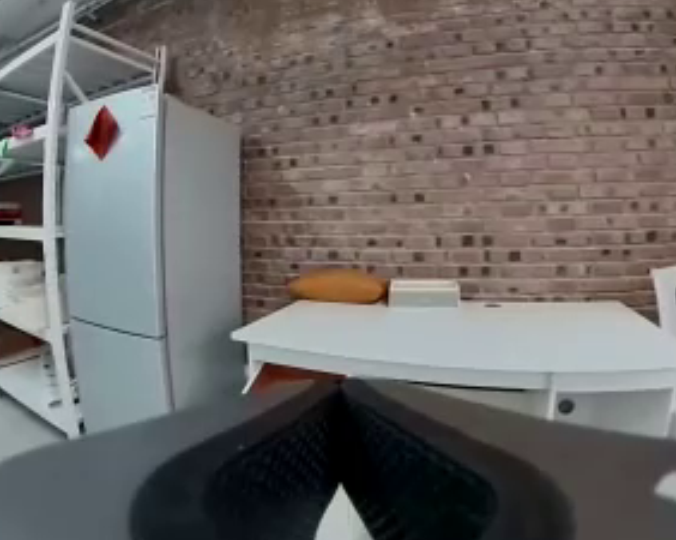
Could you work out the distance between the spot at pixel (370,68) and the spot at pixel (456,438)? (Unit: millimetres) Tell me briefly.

Somewhere around 1592 mm.

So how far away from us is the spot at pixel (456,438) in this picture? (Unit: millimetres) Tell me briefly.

It's about 78 mm away.

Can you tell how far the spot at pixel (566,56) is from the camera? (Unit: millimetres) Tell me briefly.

1129 mm or so.

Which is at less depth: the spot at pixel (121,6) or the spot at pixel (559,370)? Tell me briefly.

It looks like the spot at pixel (559,370) is nearer.

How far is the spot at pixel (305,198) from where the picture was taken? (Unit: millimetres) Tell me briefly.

Maybe 1570 mm.

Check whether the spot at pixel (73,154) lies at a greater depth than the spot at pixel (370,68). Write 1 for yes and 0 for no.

0

